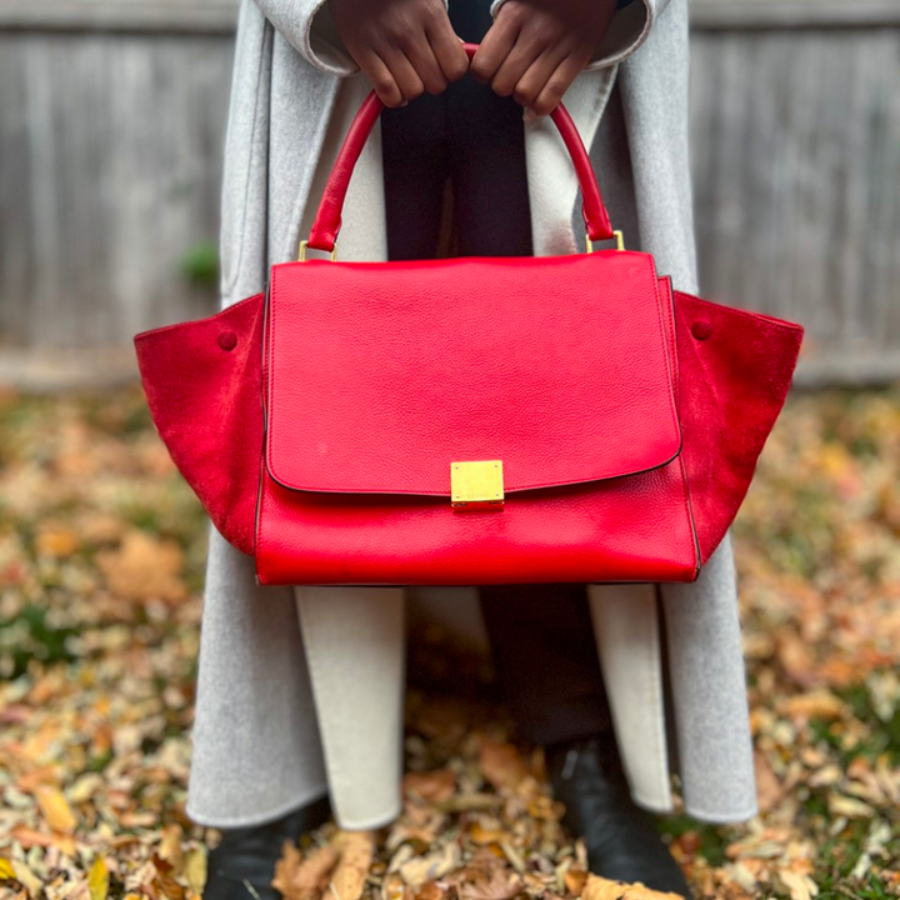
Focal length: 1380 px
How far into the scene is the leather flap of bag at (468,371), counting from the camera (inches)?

37.4 in

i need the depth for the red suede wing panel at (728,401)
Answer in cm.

99.4 cm

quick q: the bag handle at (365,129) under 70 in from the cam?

yes

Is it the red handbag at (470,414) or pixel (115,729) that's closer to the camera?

the red handbag at (470,414)

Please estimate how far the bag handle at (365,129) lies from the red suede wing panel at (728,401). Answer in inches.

12.9 in

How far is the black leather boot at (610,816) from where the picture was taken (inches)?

45.3 in

